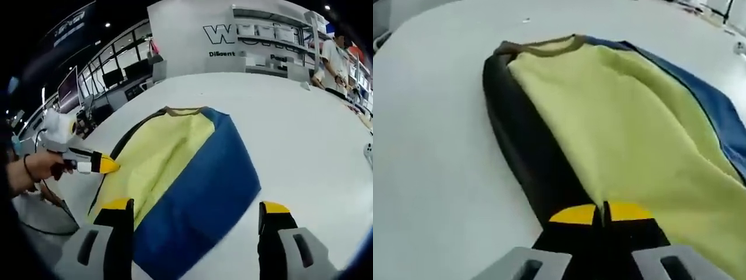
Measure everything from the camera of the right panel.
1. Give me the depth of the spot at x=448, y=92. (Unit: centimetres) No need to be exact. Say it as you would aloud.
twenty-one centimetres
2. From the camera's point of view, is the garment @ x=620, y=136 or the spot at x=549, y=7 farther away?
the spot at x=549, y=7
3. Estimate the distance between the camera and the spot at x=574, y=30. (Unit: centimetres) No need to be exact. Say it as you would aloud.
thirty-four centimetres
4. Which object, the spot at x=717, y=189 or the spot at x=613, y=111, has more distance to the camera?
the spot at x=613, y=111
